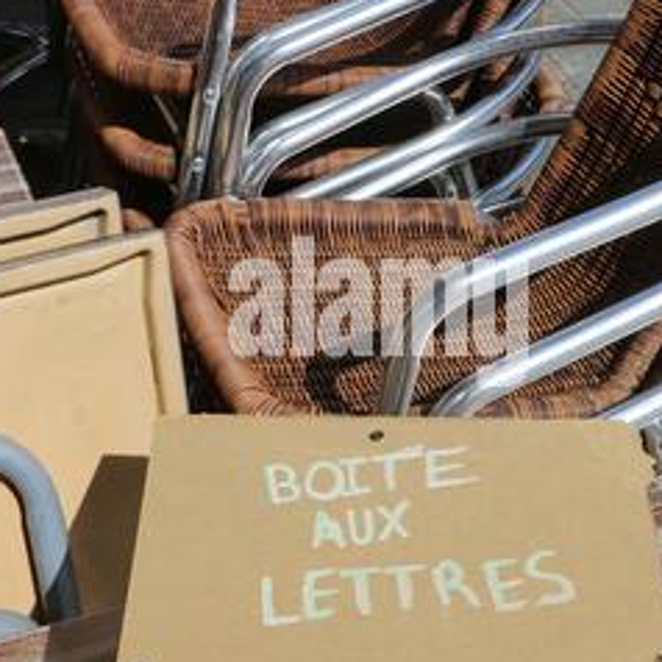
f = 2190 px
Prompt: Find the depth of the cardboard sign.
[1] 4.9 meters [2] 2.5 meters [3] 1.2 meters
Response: [3]

